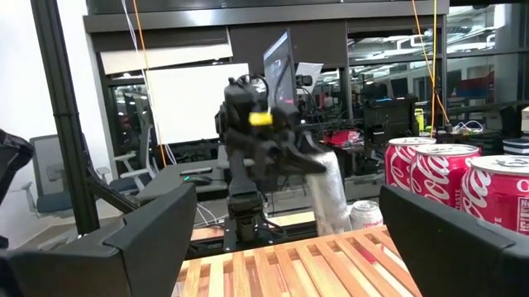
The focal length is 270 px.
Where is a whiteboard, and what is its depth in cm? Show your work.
Position in the image: (186, 87)
Endpoints: (197, 66), (203, 139)
Apparent size = sqrt((203 - 197)^2 + (139 - 66)^2) = 73 px
True size ≈ 94.5 cm
Depth = focal length * true size / apparent size = 270 * 94.5 / 73 = 349.5 cm
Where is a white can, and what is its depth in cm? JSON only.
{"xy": [366, 214], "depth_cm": 48.6}
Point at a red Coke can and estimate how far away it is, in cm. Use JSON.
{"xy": [494, 182], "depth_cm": 18.6}
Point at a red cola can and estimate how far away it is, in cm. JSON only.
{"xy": [441, 160], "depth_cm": 25.1}
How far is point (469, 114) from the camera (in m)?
4.028
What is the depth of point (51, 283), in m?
0.043
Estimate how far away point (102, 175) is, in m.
3.243
